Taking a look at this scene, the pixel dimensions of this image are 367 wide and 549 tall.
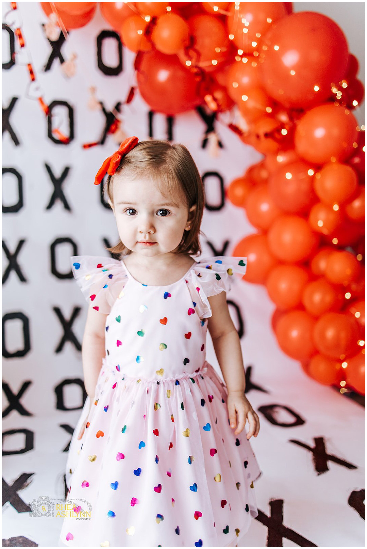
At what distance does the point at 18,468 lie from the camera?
4.55ft

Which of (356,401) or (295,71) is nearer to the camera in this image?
(295,71)

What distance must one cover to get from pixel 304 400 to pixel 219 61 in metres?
1.25

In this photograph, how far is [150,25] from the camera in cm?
146

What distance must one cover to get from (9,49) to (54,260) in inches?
29.2

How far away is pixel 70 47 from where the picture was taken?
169cm

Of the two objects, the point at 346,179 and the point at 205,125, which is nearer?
the point at 346,179

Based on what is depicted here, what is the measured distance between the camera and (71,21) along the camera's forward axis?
5.02 feet

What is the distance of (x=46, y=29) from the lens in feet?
5.23

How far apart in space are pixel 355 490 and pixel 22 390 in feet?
3.79

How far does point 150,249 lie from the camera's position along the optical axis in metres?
0.97

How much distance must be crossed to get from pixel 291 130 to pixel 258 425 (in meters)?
0.96

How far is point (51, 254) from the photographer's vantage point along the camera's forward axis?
1757 millimetres

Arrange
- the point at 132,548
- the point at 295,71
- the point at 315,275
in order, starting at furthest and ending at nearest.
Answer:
the point at 315,275 > the point at 295,71 > the point at 132,548

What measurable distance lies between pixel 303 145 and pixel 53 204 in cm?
90

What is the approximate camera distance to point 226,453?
1.05 meters

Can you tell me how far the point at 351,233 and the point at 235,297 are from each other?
0.54 m

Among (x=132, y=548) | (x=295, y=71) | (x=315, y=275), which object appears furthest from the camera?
(x=315, y=275)

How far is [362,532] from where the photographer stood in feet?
3.80

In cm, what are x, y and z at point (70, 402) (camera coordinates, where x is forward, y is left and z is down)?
(176, 42, 47)

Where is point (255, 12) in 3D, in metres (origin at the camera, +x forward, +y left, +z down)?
(1.40, -0.21, -0.77)

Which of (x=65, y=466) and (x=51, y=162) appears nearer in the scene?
(x=65, y=466)

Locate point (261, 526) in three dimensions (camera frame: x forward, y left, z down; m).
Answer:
(1.18, -0.19, 0.62)
